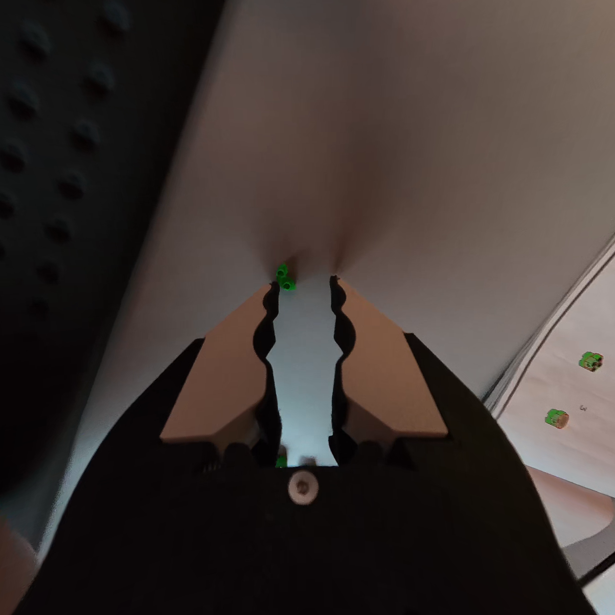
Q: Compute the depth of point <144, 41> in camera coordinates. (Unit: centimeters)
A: 10.3 centimeters
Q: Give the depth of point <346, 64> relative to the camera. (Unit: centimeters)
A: 12.5 centimeters
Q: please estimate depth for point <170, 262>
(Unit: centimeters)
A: 15.0 centimeters
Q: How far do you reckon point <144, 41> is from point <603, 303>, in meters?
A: 0.288 meters
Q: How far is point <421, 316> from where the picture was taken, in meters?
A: 0.169 meters
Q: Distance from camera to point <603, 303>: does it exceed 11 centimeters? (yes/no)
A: yes
